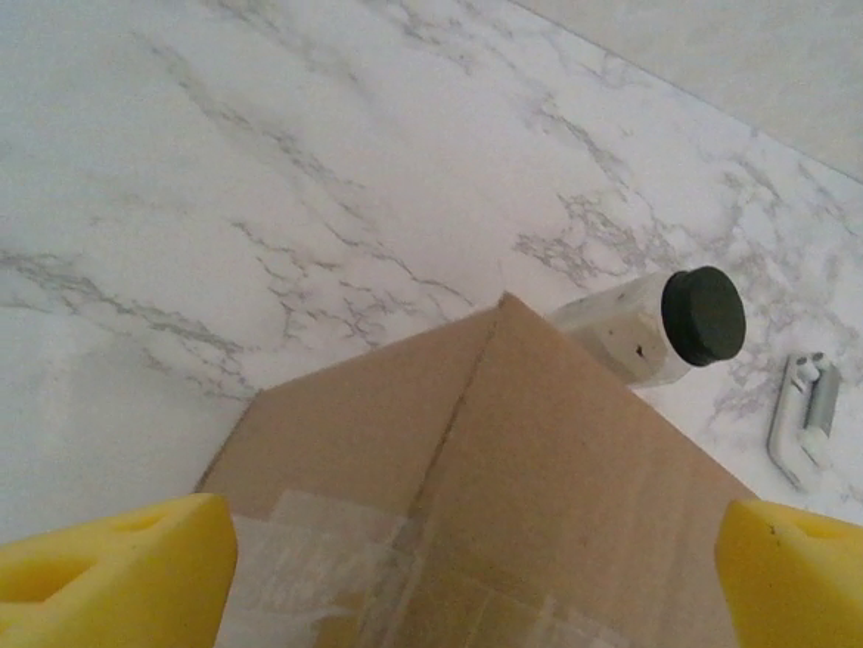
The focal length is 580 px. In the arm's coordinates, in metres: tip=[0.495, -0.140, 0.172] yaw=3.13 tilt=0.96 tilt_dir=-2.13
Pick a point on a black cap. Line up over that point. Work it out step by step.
Black cap: at (705, 316)
Spot straight below the gripper: (231, 511)
Error right in the image: about 0.154 m
Error up in the image: about 0.081 m
Image right, in the arm's axes = (cos(yaw), sin(yaw)) = (cos(3.13), sin(3.13)) = (-1.000, 0.012)
Image up, in the arm's axes = (-sin(yaw), cos(yaw)) = (-0.012, -1.000)
Move = error right * image right + error up * image up = 0.154 * (-1.000, 0.012) + 0.081 * (-0.012, -1.000) = (-0.155, -0.079) m
Target = tip + move = (0.495, -0.140) + (-0.155, -0.079) = (0.340, -0.219) m
Length of the move = sqrt((-0.155)^2 + (-0.079)^2) = 0.174 m
Lined up before moving (within 0.02 m)? 0.174 >= 0.02, so no
